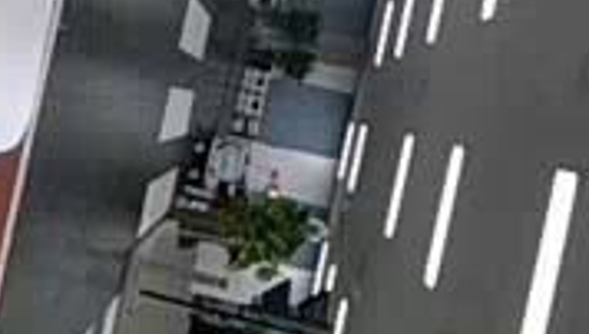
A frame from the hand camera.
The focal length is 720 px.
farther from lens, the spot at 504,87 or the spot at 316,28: The spot at 316,28.
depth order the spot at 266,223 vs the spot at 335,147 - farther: The spot at 335,147.
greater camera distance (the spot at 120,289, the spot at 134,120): The spot at 120,289.
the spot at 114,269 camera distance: 5.99 m.
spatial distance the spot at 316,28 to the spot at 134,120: 6.62 m.
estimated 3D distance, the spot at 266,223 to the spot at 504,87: 4.40 m.
